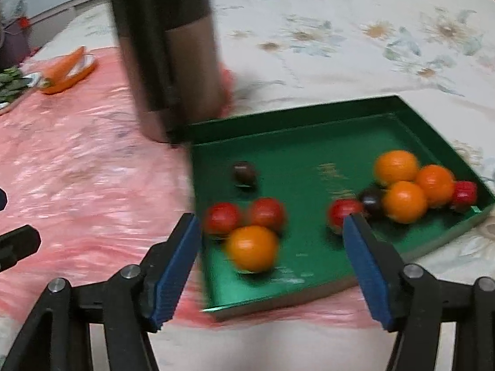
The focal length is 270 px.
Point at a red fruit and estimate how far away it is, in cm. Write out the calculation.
Location: (224, 217)
Endpoints: (222, 202), (222, 236)
Apparent span = 236 − 202 = 34 px
True span ≈ 2.9 cm
Distance from the camera = focal length × true span ÷ apparent span = 270 × 2.9 ÷ 34 = 23.0 cm
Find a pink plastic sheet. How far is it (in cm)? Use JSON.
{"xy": [101, 191], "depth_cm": 26.8}
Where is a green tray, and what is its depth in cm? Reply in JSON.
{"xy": [315, 155], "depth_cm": 31.4}
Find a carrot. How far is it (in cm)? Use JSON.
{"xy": [54, 73], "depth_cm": 46.7}
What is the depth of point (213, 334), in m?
0.156
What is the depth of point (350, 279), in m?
0.179
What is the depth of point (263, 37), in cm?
59.1
